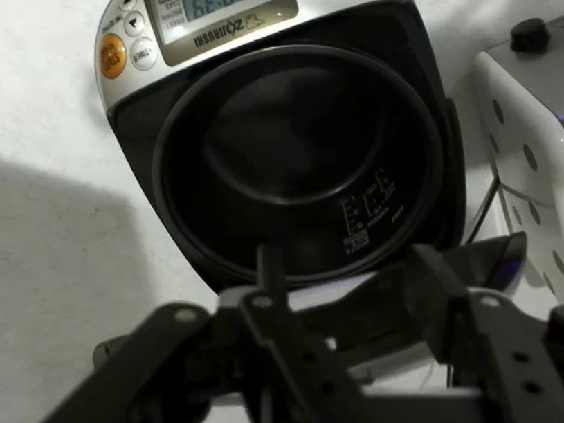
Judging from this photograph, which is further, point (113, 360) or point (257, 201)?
point (257, 201)

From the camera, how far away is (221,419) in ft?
2.69

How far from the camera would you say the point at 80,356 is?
29.01 inches

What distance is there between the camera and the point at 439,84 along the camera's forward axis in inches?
13.07

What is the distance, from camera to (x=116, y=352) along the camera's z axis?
0.337 feet

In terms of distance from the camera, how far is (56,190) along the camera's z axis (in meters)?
0.57

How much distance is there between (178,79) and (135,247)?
357 millimetres

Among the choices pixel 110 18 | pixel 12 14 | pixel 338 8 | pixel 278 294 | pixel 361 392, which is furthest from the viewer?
pixel 12 14

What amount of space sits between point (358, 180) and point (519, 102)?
0.15 meters

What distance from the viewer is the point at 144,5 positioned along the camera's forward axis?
0.30 metres

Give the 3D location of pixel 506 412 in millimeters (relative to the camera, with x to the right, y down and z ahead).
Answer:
(36, 32, 82)

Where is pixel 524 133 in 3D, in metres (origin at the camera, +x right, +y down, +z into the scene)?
(0.183, -0.059, 0.399)

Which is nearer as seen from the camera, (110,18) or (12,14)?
(110,18)

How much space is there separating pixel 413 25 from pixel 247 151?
0.21m

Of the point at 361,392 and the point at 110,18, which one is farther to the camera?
the point at 110,18

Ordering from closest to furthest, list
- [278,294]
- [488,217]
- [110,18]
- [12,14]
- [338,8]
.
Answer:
[278,294] < [338,8] < [110,18] < [12,14] < [488,217]

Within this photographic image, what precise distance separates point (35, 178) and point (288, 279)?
32.3cm

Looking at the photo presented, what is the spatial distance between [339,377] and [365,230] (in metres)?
0.37

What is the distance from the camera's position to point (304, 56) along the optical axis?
0.30 meters

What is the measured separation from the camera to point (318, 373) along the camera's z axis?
3.62 inches

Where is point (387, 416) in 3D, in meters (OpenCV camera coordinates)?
(0.018, 0.035, 0.088)

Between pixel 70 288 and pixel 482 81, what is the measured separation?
541 millimetres

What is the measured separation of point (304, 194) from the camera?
1.667 ft
